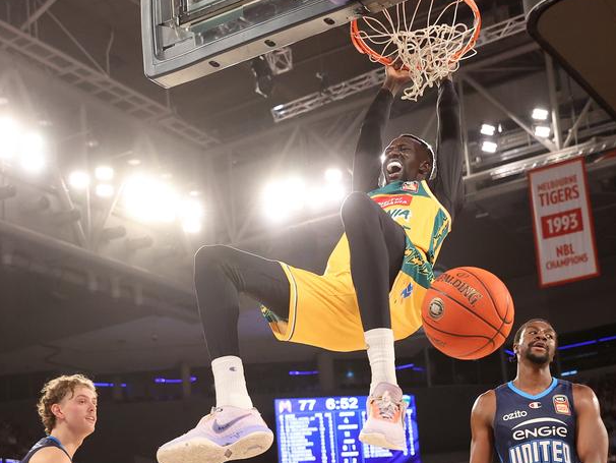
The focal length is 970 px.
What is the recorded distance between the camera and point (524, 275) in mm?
19002

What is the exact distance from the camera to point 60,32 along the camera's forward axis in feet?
42.0

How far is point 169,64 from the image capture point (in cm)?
440

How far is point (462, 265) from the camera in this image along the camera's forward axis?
17538mm

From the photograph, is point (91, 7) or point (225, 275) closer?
point (225, 275)

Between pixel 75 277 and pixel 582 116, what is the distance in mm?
6985

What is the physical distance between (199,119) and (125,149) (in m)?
1.39

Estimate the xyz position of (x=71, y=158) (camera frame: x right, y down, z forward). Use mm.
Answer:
(-3098, -959, 12723)

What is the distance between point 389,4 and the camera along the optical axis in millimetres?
4032

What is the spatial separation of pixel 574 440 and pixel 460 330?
31.5 inches

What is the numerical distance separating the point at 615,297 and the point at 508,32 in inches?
342

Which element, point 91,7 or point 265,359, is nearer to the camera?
point 91,7

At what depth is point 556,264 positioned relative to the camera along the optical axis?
453 inches

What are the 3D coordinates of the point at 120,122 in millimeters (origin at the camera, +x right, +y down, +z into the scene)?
(-2543, -1475, 13163)

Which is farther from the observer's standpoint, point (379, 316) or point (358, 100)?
point (358, 100)

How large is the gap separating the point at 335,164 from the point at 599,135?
11.6ft

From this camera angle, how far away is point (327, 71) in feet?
45.6

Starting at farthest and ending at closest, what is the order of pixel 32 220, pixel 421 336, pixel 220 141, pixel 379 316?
pixel 421 336
pixel 220 141
pixel 32 220
pixel 379 316

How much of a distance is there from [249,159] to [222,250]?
11.7 metres

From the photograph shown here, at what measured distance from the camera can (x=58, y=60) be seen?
39.3 feet

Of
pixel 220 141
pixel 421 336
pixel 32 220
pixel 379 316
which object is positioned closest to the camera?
pixel 379 316

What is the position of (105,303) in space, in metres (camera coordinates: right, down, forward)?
(-3.30, 1.17, 15.77)

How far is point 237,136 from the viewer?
47.8 ft
